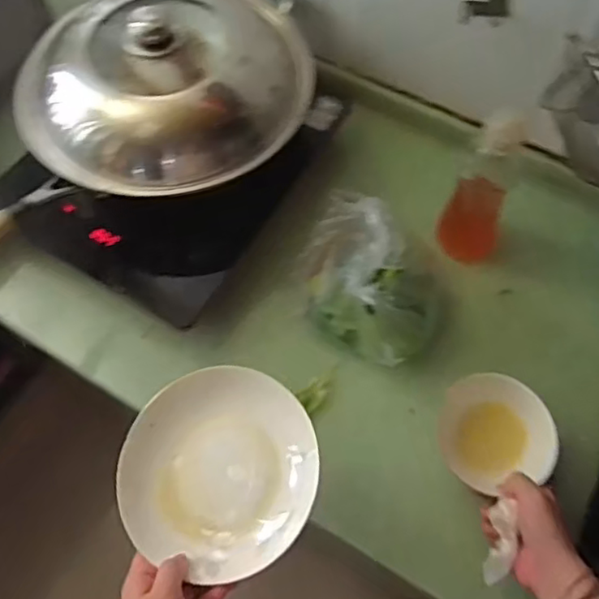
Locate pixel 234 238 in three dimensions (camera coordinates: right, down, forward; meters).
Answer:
(-0.093, -0.096, 0.914)

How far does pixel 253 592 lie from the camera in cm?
135.8

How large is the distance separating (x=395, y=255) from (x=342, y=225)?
0.07 metres

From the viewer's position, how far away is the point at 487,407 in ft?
2.10

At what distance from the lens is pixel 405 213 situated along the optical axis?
88.2cm

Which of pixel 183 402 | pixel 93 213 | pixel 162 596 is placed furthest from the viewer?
pixel 93 213

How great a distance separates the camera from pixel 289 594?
1366mm

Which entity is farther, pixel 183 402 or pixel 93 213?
pixel 93 213

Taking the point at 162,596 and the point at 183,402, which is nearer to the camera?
the point at 162,596

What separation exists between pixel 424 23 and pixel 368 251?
30.5cm

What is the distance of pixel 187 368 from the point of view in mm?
776

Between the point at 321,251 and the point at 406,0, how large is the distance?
1.051ft

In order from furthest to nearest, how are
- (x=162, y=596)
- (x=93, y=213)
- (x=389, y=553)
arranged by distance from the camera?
1. (x=93, y=213)
2. (x=389, y=553)
3. (x=162, y=596)

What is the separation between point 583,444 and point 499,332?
15.2 cm

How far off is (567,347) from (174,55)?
57.3 centimetres

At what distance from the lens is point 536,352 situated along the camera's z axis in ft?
2.45

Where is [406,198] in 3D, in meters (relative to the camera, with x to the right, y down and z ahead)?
(0.154, -0.149, 0.877)

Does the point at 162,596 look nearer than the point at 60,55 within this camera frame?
Yes

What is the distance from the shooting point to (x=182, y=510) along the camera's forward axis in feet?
1.87

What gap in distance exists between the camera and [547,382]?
0.74 m

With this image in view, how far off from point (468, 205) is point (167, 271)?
1.423 ft

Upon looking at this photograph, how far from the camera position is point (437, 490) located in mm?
701

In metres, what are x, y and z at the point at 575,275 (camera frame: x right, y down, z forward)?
(0.351, -0.035, 0.783)
